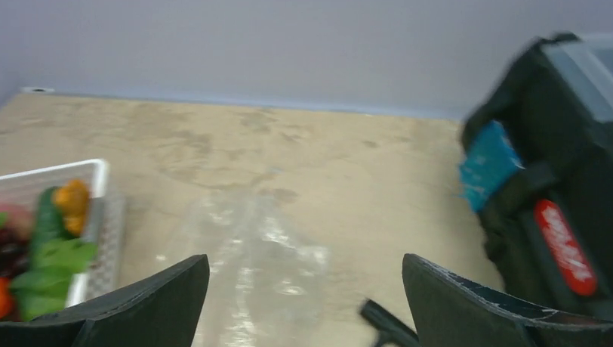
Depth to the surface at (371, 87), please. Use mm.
551 mm

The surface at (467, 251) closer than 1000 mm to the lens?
yes

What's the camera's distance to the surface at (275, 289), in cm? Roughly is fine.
39 cm

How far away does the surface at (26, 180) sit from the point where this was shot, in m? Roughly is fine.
0.41 m

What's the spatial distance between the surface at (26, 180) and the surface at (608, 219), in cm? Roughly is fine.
60 cm

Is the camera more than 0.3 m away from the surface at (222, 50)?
yes

